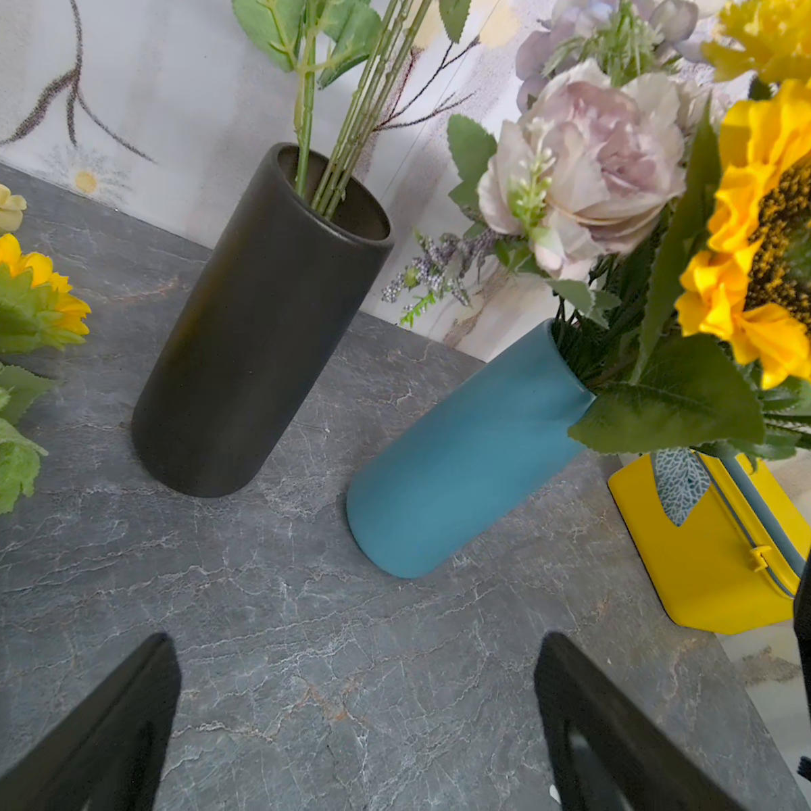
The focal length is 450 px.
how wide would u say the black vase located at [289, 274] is 7.8 cm
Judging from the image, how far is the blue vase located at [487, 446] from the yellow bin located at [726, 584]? 45.7 cm
